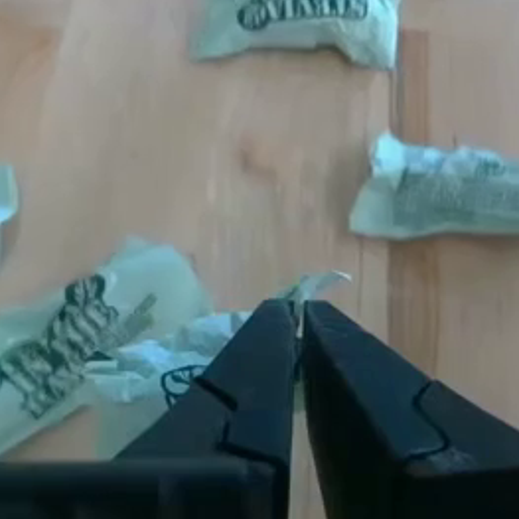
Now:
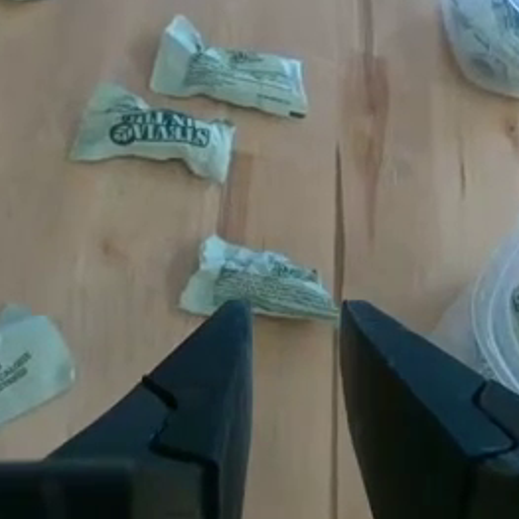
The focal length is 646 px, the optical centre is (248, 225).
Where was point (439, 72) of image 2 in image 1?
out of view
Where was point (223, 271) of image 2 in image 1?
[406, 177]
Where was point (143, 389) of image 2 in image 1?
on the gripper
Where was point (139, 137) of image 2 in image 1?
[275, 16]
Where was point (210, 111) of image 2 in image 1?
out of view
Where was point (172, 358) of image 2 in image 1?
on the gripper
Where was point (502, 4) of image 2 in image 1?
out of view
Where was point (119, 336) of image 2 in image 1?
[271, 271]
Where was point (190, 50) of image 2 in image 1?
out of view
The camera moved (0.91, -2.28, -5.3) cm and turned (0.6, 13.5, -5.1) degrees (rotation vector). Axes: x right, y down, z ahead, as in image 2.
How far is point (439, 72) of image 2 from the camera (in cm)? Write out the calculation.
In image 1: out of view, so can't triangulate
Depth ≈ 28.4 cm
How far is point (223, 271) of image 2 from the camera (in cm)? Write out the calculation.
In image 1: (406, 177)
Lens distortion: small
Corrected for the turn = (406, 177) rotated by (-0.6, -13.5, 5.1) degrees = (254, 192)
Disparity in y = 192 − 271 = -79 px
Pixels from centre = 192 − 225 = -33 px
Depth = (focal length × move down − pixels from centre × move ahead) ÷ disparity = (646 × (-2.28) − (-33) × (-5.3)) ÷ (-79) = (-1472.88 − 174.9) ÷ (-79) = -1647.78 ÷ (-79) = 20.9 cm
